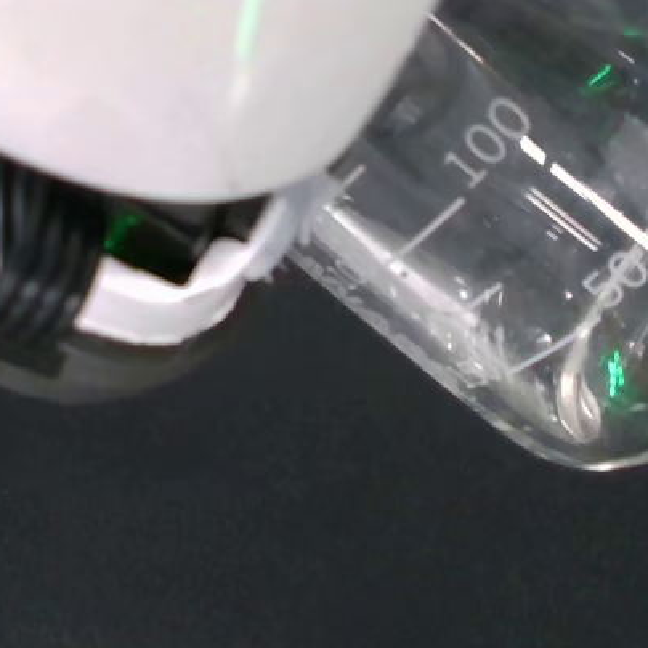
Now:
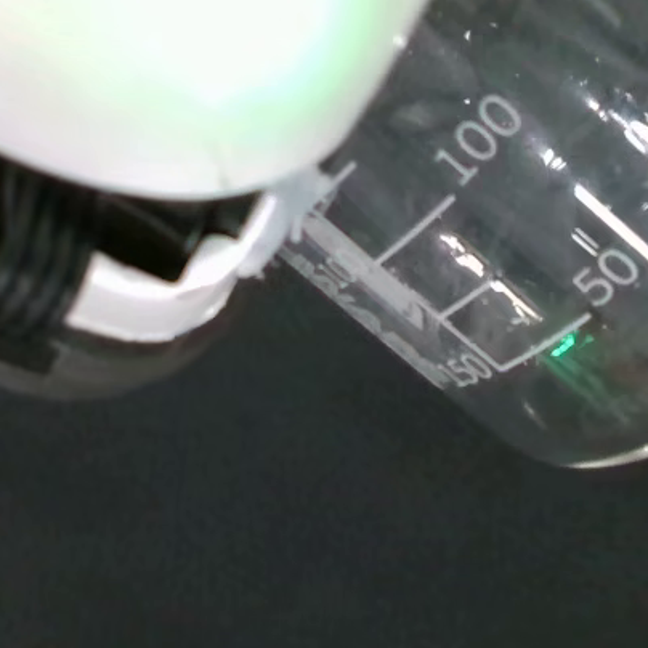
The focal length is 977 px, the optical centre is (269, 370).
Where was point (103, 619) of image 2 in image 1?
[191, 577]
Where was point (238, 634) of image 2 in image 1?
[330, 582]
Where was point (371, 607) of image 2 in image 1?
[471, 545]
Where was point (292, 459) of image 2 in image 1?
[369, 402]
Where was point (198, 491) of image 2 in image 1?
[274, 444]
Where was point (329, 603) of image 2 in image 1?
[424, 545]
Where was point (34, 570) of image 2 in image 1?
[120, 534]
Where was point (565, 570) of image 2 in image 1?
out of view
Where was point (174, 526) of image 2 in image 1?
[253, 481]
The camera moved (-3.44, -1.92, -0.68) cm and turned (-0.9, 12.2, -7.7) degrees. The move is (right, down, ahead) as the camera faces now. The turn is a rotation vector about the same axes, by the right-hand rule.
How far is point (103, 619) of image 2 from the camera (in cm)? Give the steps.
Match in image 1: (191, 577)
Lens distortion: small
Corrected for the turn = (191, 577) rotated by (0.9, -12.2, 7.7) degrees = (-52, 543)
Parallax in x = -52 - 103 = -155 px
Pixels from centre = -52 - 269 = -321 px
Depth = (focal length * move right - pixels from centre * move ahead) / parallax = (977 * (-3.44) - (-321) * (-0.68)) / (-155) = (-3360.88 - 218.28) / (-155) = -3579.16 / (-155) = 23.1 cm
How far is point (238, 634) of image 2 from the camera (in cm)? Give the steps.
Match in image 1: (330, 582)
Lens distortion: small
Corrected for the turn = (330, 582) rotated by (0.9, -12.2, 7.7) degrees = (93, 561)
Parallax in x = 93 - 238 = -145 px
Pixels from centre = 93 - 269 = -176 px
Depth = (focal length * move right - pixels from centre * move ahead) / parallax = (977 * (-3.44) - (-176) * (-0.68)) / (-145) = (-3360.88 - 119.68) / (-145) = -3480.56 / (-145) = 24.0 cm
